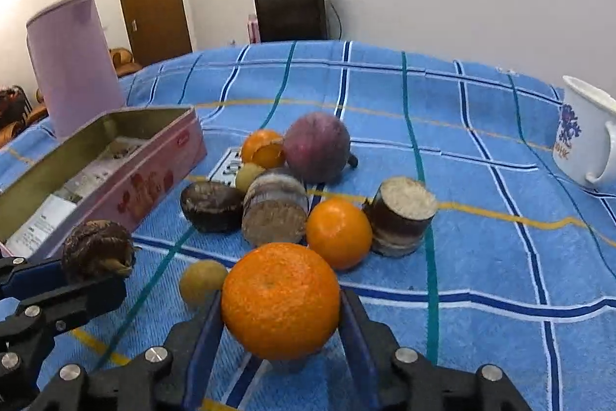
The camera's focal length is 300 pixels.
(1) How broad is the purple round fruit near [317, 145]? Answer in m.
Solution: Close to 0.047 m.
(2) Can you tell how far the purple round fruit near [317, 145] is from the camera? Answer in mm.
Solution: It's 198 mm away.
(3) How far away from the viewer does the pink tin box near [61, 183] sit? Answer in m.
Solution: 0.269 m.
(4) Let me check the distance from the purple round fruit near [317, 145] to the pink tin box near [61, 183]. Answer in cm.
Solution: Somewhere around 27.7 cm.
